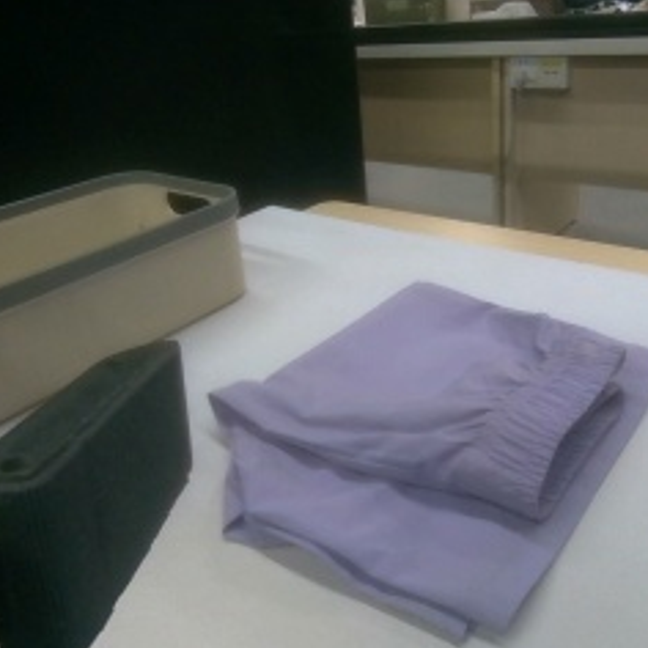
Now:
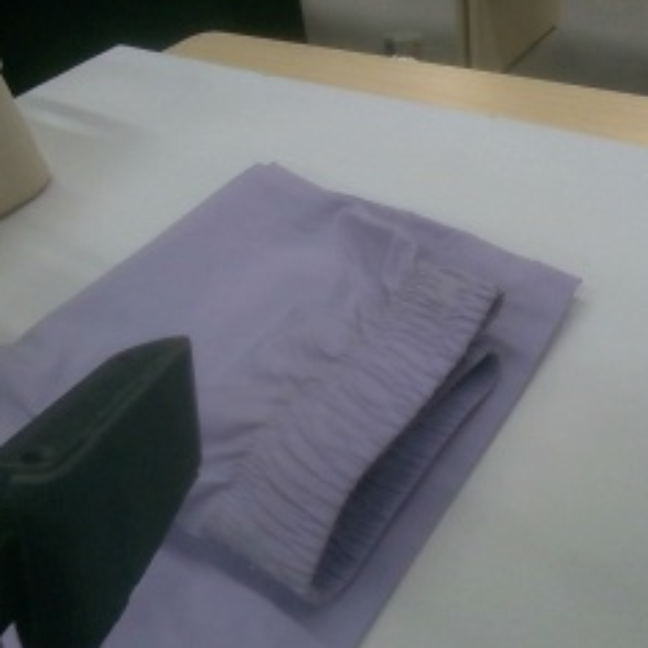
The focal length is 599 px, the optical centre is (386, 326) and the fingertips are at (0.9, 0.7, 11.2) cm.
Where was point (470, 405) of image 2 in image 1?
[609, 421]
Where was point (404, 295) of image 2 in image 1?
[557, 353]
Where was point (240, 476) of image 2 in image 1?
[479, 438]
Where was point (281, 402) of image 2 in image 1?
[499, 399]
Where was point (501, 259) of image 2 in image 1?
[609, 343]
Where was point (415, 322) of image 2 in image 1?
[570, 367]
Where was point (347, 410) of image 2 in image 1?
[542, 405]
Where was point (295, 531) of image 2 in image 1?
[525, 465]
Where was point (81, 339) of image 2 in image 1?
[318, 379]
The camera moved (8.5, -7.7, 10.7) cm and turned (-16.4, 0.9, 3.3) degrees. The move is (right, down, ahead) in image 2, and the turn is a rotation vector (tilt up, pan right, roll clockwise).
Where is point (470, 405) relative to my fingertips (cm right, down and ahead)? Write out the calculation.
Same point in image 1: (609, 421)
Lens distortion: small
With the camera's turn undone = (609, 421) rotated by (16.4, -0.9, -3.3) degrees = (598, 236)
Shift in y = 236 - 405 = -169 px
Pixels from centre = 236 - 326 = -90 px
Depth = (focal length × move down - pixels from centre × move ahead) / shift = (599 × (-7.7) - (-90) × 10.7) / (-169) = (-4612.3 - (-963)) / (-169) = -3649.3 / (-169) = 21.6 cm
Right of the camera = (x - centre x) × depth / focal length = (470 - 386) × 21.6 / 599 = 3.0 cm
Down from the camera = (y - centre y) × depth / focal length = (405 - 326) × 21.6 / 599 = 2.8 cm
Offset = (right, down, depth) - fingertips = (3.0, 2.8, 21.6) - (0.9, 0.7, 11.2) = (2.1, 2.1, 10.4) cm
Would closing now pinch that exact spot? no
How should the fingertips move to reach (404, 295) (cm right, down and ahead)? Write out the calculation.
Same point in image 1: (557, 353)
Lens distortion: small
With the camera's turn undone = (557, 353) rotated by (16.4, -0.9, -3.3) degrees = (548, 169)
Shift in x = 548 - 404 = 144 px
Pixels from centre = 548 - 386 = 162 px
Depth = (focal length × move right - pixels from centre × move ahead) / shift = (599 × 8.5 - 162 × 10.7) / 144 = (5091.5 - 1733.4) / 144 = 3358.1 / 144 = 23.3 cm
Right of the camera = (x - centre x) × depth / focal length = (404 - 386) × 23.3 / 599 = 0.7 cm
Down from the camera = (y - centre y) × depth / focal length = (295 - 326) × 23.3 / 599 = -1.2 cm
Offset = (right, down, depth) - fingertips = (0.7, -1.2, 23.3) - (0.9, 0.7, 11.2) = (-0.2, -1.9, 12.1) cm
Would closing now pinch that exact spot? no
